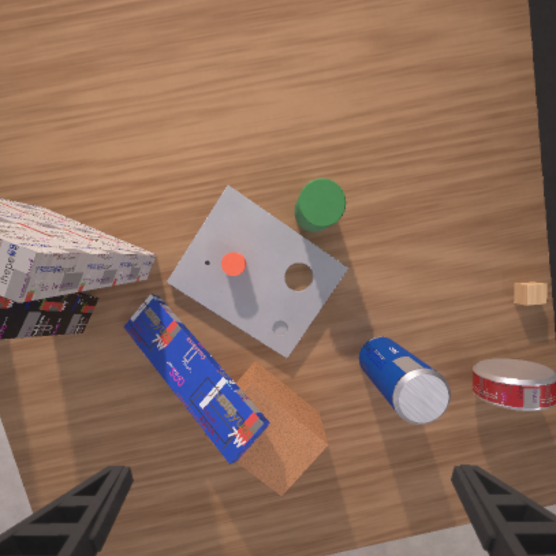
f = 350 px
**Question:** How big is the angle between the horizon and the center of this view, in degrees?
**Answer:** 86

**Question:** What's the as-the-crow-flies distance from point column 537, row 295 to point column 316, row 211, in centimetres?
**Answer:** 29.0

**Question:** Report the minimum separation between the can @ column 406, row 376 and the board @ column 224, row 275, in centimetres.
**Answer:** 7.1

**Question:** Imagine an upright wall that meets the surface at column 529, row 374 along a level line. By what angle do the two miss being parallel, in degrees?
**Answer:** 2

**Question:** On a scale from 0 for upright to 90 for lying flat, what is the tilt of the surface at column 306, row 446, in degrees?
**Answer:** 90

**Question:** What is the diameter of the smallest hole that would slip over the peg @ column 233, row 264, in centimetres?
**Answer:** 2.6

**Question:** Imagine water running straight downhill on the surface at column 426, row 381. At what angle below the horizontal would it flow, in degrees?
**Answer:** 2

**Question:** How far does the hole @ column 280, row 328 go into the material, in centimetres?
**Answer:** 0.4

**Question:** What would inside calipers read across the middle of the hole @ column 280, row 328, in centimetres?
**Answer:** 1.9

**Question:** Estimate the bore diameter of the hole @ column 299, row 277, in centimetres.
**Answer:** 3.4

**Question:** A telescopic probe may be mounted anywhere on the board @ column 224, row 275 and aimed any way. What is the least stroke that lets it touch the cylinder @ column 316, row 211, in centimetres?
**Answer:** 0.9

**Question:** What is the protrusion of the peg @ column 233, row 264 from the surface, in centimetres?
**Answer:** 2.3

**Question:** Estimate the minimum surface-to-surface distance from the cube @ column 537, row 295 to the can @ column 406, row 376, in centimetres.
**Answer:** 15.7

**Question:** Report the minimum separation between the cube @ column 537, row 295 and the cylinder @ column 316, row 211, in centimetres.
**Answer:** 24.3

